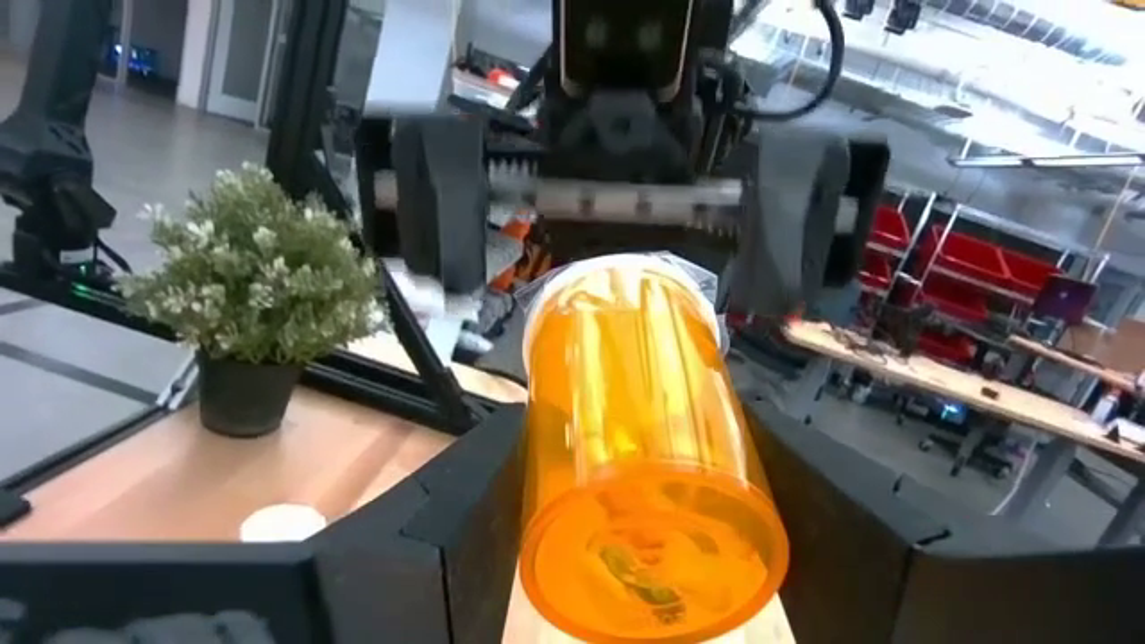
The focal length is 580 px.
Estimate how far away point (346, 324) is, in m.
0.459
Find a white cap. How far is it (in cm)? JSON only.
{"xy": [288, 521], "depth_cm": 32.9}
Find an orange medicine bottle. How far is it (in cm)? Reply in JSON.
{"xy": [653, 539], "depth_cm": 8.2}
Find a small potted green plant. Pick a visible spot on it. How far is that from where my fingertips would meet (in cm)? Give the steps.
Where the fingertips would meet: pixel (632, 423), depth ~ 10.9 cm
Small potted green plant: pixel (260, 288), depth ~ 40.1 cm
Ahead = object depth - fingertip depth = 40.1 - 10.9 = 29.2 cm
Right of the fingertips ~ -23.1 cm
Down from the fingertips ~ -4.3 cm
Straight-line distance = sqrt(ahead**2 + right**2 + down**2) = sqrt(29.2**2 + (-23.1)**2 + (-4.3)**2) = 37.5 cm
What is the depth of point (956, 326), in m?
3.500
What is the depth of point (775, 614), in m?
0.495
